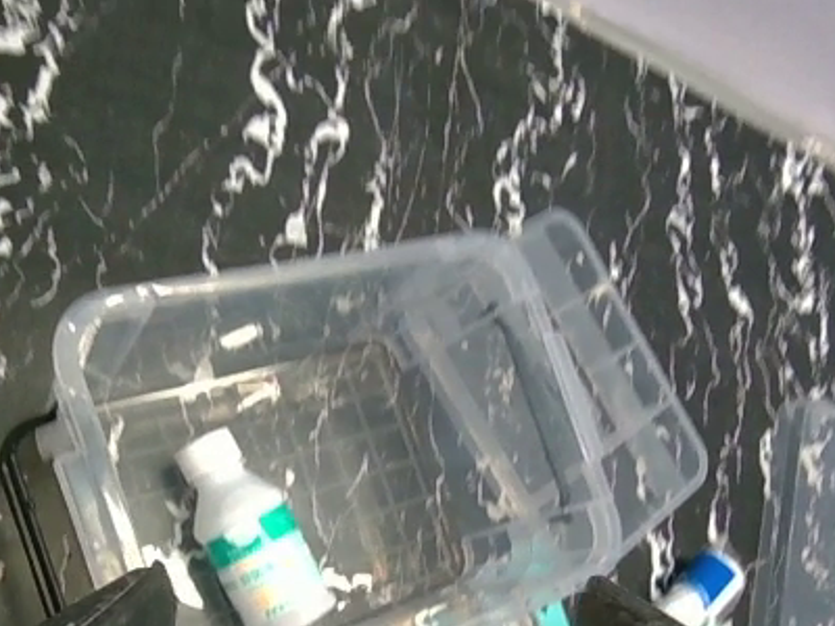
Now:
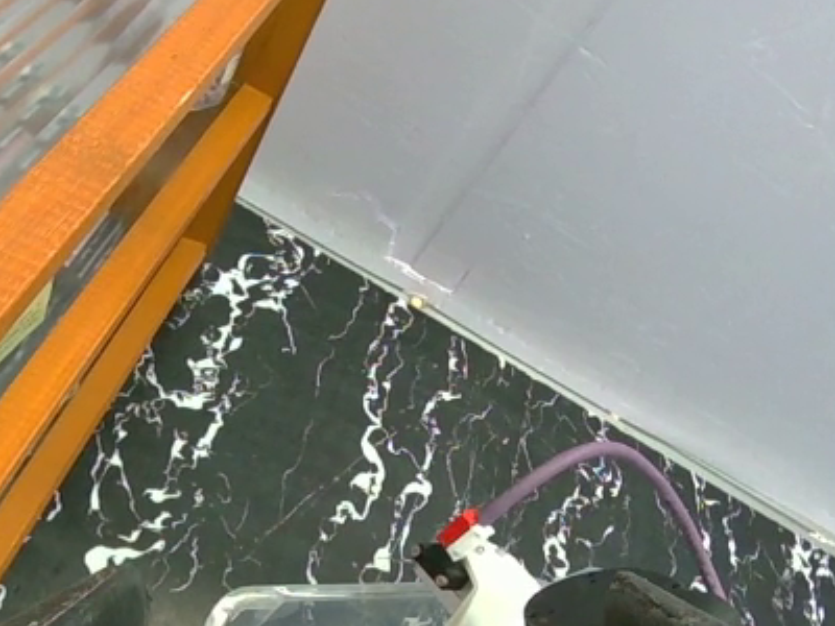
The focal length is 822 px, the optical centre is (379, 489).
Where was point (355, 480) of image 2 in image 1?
[249, 129]
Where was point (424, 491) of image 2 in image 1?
[340, 135]
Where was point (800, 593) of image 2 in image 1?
[789, 215]
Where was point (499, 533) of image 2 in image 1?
[439, 178]
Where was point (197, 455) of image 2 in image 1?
[30, 119]
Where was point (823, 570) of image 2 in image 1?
[816, 185]
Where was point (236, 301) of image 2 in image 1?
out of view
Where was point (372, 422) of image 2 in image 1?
[262, 46]
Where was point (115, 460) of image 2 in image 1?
out of view
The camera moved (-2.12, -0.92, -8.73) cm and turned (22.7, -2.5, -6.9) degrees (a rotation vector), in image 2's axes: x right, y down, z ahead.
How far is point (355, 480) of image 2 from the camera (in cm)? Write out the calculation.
Match in image 1: (249, 129)
Lens distortion: small
Corrected for the turn = (249, 129) rotated by (-22.7, 2.5, 6.9) degrees = (317, 466)
Disparity in x = 317 - 355 = -38 px
Pixels from centre = 317 - 379 = -62 px
Depth = (focal length * move right - pixels from centre * move ahead) / disparity = (822 * (-2.12) - (-62) * (-8.73)) / (-38) = (-1742.64 - 541.26) / (-38) = -2283.9 / (-38) = 60.1 cm
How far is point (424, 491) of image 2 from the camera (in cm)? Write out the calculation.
Match in image 1: (340, 135)
Lens distortion: small
Corrected for the turn = (340, 135) rotated by (-22.7, 2.5, 6.9) degrees = (399, 480)
Disparity in x = 399 - 424 = -25 px
Pixels from centre = 399 - 379 = 20 px
Depth = (focal length * move right - pixels from centre * move ahead) / disparity = (822 * (-2.12) - 20 * (-8.73)) / (-25) = (-1742.64 - (-174.6)) / (-25) = -1568.04 / (-25) = 62.7 cm
